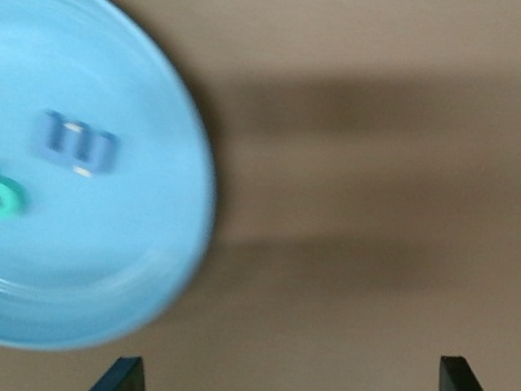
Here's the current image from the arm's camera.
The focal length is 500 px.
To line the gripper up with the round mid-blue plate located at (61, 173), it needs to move 12.6 cm to the left.
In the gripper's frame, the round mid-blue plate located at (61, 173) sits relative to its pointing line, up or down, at 5.6 cm up.
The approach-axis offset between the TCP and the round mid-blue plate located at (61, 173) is 9.7 cm.
